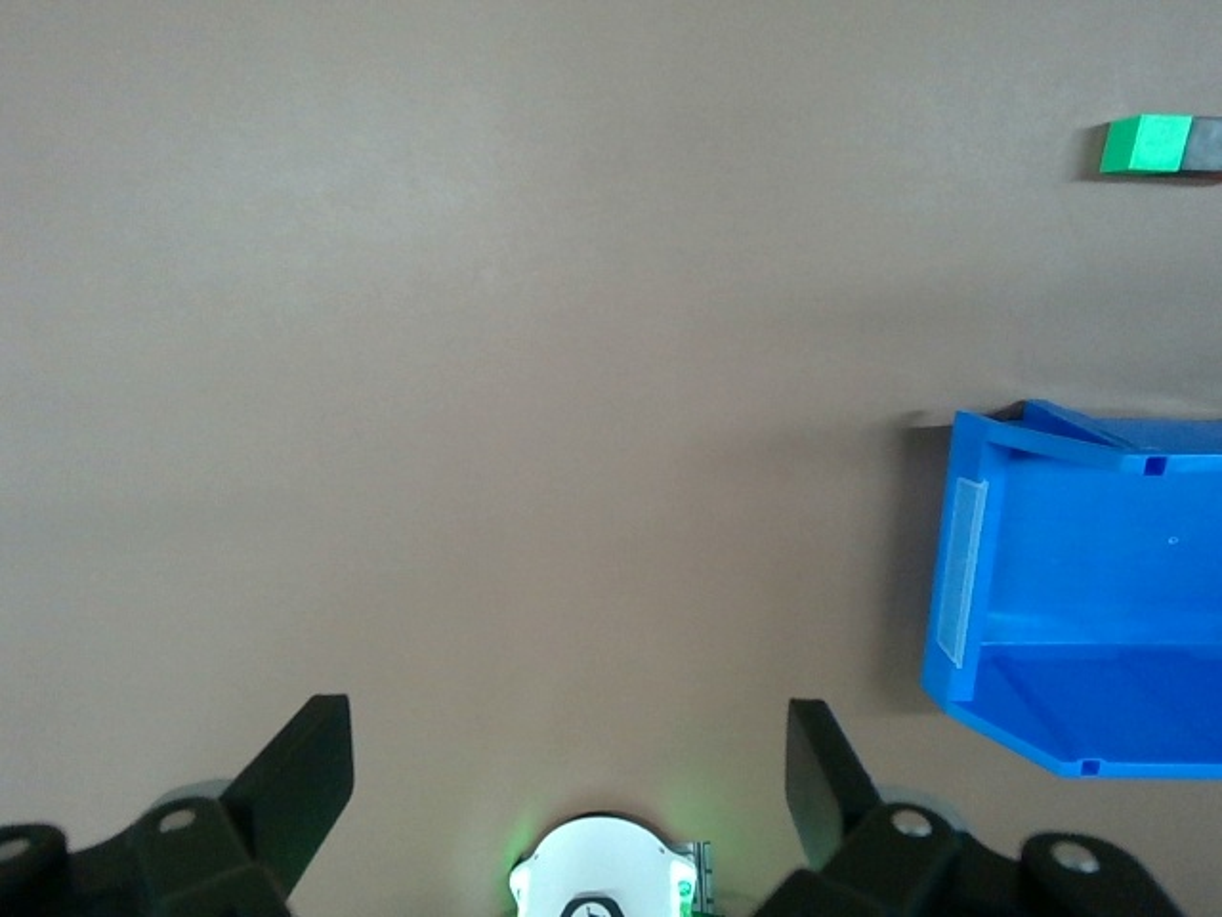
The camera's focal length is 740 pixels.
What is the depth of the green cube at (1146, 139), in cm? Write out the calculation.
Actual size ≈ 3.8 cm
Edges: (1146, 113), (1146, 172)
Size in pixels = 172 − 113 = 59 px
Depth = focal length × actual size ÷ size in pixels = 740 × 3.8 ÷ 59 = 47.7 cm
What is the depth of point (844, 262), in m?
0.558
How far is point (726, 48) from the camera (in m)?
0.519
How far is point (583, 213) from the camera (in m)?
0.556
